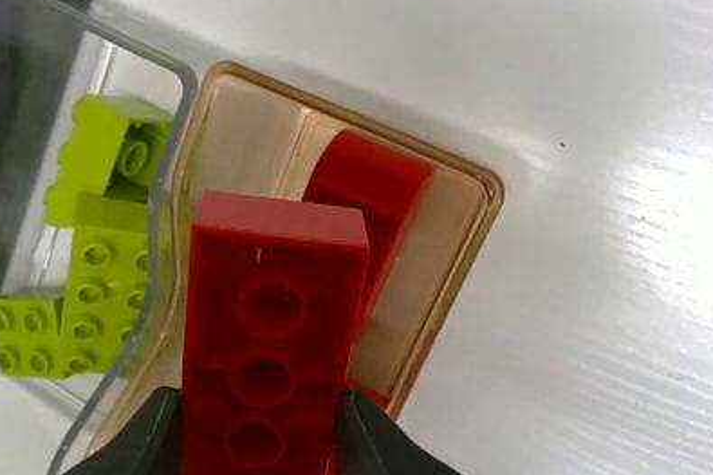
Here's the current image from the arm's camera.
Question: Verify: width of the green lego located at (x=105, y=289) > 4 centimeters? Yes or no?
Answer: No.

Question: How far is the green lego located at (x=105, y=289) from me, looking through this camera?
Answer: Roughly 23.3 centimeters.

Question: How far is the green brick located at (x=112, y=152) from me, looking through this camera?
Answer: Roughly 23.1 centimeters.

